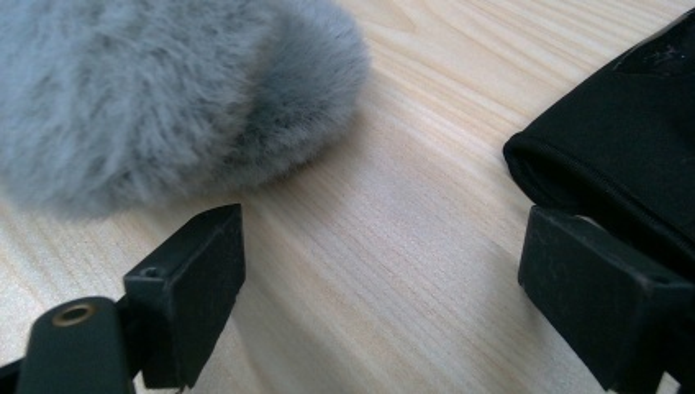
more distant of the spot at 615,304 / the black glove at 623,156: The black glove at 623,156
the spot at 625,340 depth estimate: 5.8 cm
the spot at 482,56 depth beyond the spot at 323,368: 5.4 cm
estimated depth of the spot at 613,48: 15.0 cm
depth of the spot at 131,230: 11.3 cm
